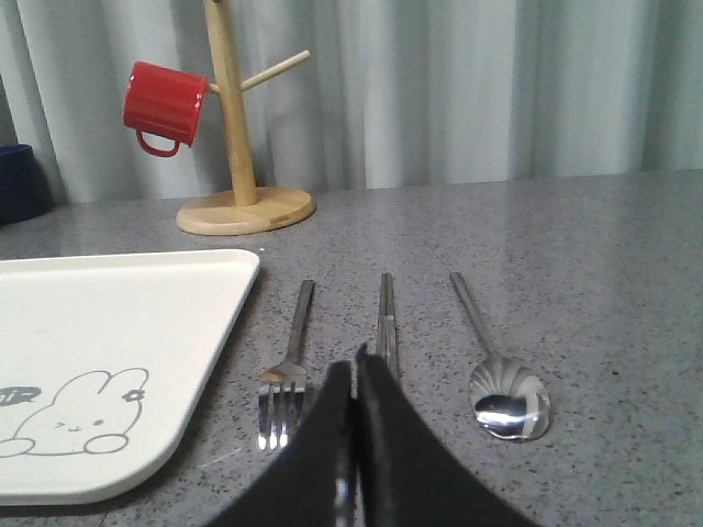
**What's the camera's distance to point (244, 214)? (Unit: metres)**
0.565 m.

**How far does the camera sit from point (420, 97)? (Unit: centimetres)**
64.5 cm.

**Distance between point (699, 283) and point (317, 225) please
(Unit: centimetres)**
33.0 cm.

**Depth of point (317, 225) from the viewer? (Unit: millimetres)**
555 mm.

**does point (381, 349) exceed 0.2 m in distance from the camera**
Yes.

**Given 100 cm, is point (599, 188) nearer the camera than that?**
Yes.

